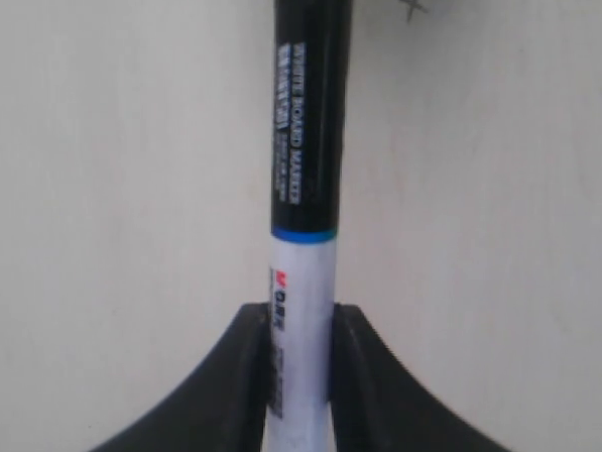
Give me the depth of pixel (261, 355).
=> 0.096 m.
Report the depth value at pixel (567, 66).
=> 0.140 m.
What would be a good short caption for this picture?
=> A whiteboard marker between two dark gripper fingers against a pale surface.
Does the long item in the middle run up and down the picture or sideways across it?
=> It runs up and down the picture, nearly vertical.
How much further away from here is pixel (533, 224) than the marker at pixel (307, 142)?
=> 0.065 m.
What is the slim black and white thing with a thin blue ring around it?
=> It's a whiteboard marker, as the lettering on its dark part says.
